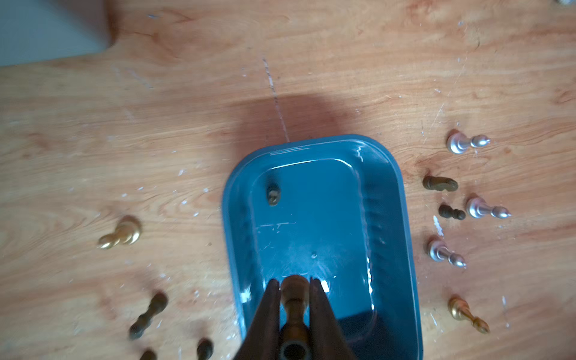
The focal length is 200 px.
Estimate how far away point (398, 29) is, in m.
0.243
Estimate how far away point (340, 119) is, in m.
0.240
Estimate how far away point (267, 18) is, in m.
0.228
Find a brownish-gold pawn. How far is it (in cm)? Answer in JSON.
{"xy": [294, 295], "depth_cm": 9.0}
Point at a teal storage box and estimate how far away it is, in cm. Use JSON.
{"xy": [229, 218], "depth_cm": 17.2}
